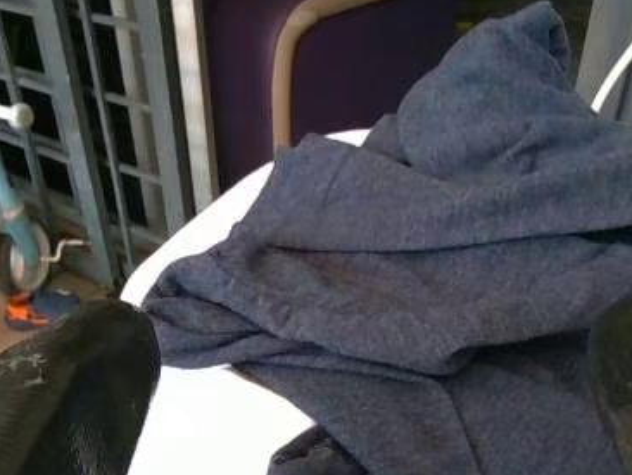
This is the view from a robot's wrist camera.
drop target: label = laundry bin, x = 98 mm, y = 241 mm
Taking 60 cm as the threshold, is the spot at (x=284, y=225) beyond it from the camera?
No.
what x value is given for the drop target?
98 mm
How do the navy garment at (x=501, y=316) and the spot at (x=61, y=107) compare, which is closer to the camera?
The navy garment at (x=501, y=316).
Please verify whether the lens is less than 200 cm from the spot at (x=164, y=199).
Yes.
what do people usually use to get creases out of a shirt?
An iron or a steamer
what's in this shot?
A crumpled blue-grey piece of fabric lies on a white surface between two dark gripper fingers, with a metal grille and part of a small wheeled item in the background.
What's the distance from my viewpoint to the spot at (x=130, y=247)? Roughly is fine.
Approx. 125 cm.
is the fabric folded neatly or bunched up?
It's bunched up and wrinkled.
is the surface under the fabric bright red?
No, the surface under the fabric is white.
